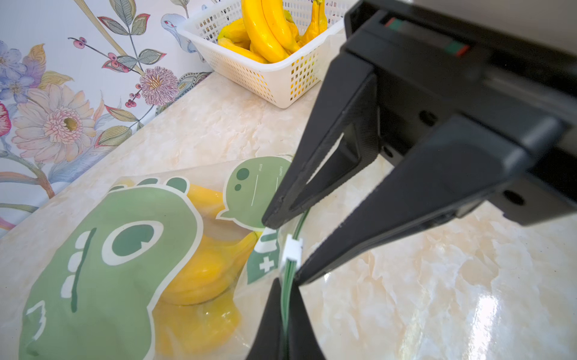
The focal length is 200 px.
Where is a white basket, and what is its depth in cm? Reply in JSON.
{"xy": [279, 81], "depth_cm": 32.4}
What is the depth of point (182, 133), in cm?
41.2
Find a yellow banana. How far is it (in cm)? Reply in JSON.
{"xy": [265, 43], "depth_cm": 34.3}
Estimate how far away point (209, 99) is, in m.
0.462
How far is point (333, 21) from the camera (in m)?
0.419
